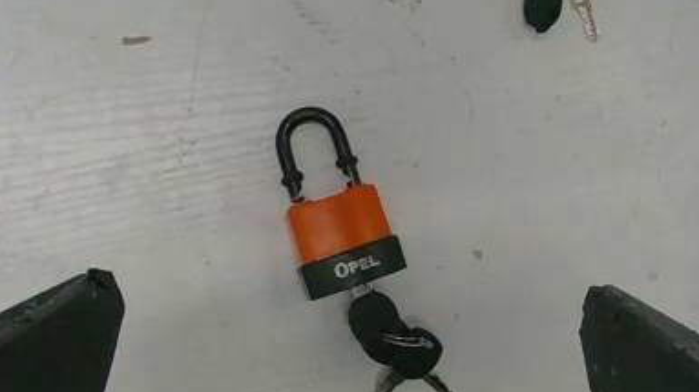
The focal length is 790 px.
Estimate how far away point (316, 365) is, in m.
0.363
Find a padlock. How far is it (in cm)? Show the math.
Pixel: (347, 243)
Endpoints: (295, 112), (360, 285)
Size in the image = √((360 − 295)² + (285 − 112)²) = 185 px
Physical size ≈ 8.4 cm
Depth = focal length × physical size ÷ size in the image = 790 × 8.4 ÷ 185 = 35.9 cm
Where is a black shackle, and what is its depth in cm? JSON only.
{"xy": [311, 115], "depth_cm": 36.1}
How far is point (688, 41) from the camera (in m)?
0.407
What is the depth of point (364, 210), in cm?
34.9
